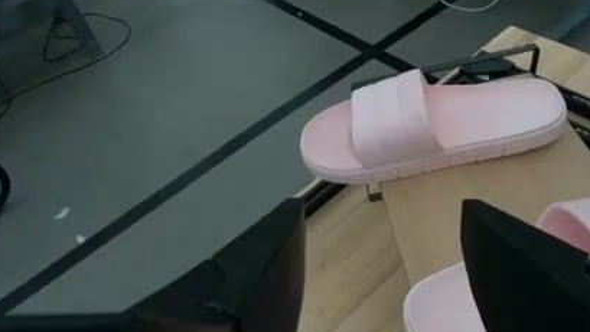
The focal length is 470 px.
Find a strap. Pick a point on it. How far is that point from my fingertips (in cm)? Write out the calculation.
Where the fingertips would meet: at (385, 224), depth ≈ 11.0 cm
Strap: at (394, 139), depth ≈ 40.0 cm
Ahead = object depth - fingertip depth = 40.0 - 11.0 = 29.0 cm
Right of the fingertips ≈ 3.4 cm
Down from the fingertips ≈ -2.2 cm
Distance = √(ahead² + right² + down²) = √(29.0² + 3.4² + (-2.2)²) = 29.3 cm
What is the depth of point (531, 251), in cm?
7.7
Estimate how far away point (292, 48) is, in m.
2.343
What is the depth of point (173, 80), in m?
2.281
